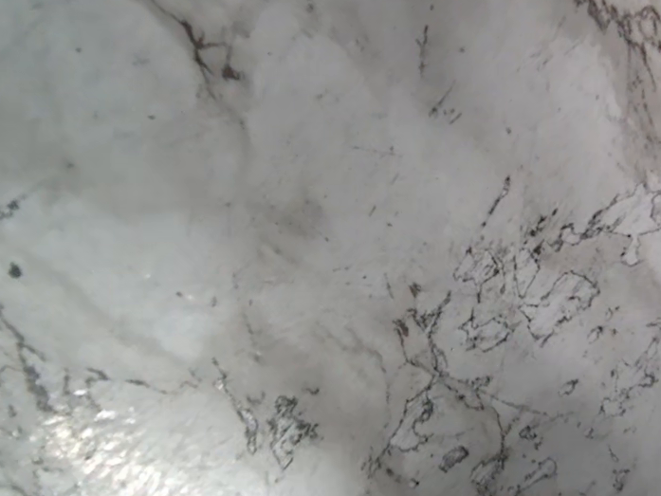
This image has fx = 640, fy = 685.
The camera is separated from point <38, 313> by 145mm.
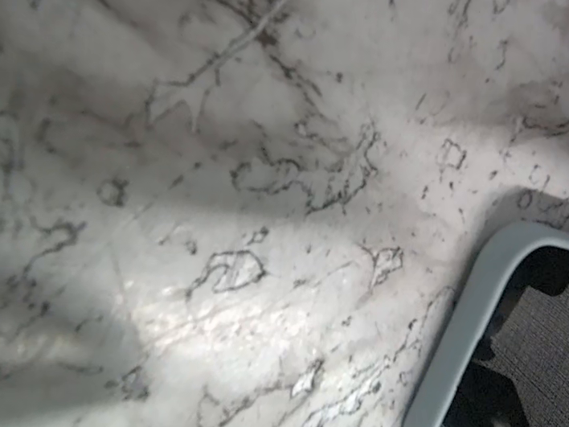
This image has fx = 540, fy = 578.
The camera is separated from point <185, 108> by 95mm.
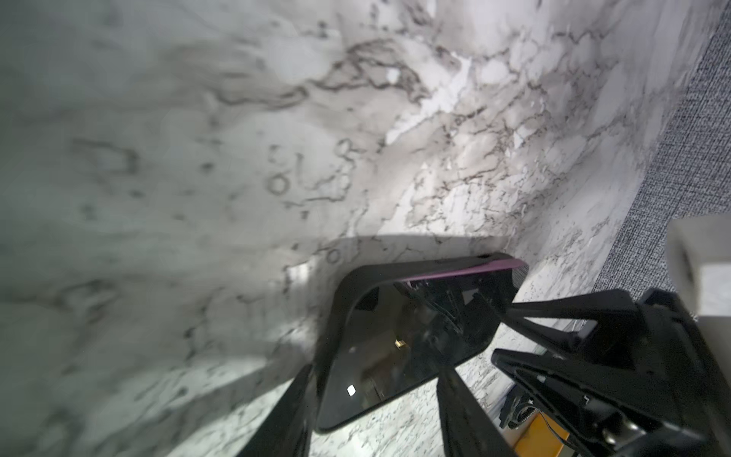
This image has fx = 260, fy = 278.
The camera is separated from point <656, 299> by 164mm.
